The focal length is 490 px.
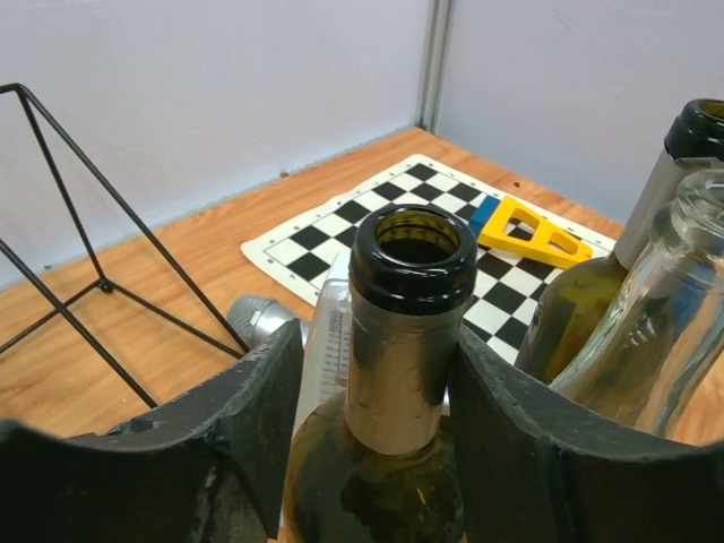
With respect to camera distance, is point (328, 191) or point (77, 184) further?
point (328, 191)

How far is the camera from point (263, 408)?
0.094 meters

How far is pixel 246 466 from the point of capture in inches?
3.22

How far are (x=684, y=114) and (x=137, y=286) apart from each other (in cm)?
48.7

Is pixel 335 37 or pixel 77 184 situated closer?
pixel 77 184

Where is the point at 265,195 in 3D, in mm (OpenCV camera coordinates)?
(-126, -100, 647)

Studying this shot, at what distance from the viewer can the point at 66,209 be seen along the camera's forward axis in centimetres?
53.2

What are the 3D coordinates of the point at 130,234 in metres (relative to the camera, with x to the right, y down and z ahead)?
(-0.275, -0.044, 0.590)

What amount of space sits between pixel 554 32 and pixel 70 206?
63.3 centimetres

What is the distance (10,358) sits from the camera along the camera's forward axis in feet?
1.425

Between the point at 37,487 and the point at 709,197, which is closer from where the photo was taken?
the point at 37,487

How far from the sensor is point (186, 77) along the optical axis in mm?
552

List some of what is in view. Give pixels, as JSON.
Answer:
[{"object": "wine bottle", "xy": [405, 260]}]

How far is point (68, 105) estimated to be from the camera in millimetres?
484

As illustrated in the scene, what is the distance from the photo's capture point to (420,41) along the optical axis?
787mm

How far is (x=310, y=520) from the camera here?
0.151 m

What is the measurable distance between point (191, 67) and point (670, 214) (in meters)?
0.551

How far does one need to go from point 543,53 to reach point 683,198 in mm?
672
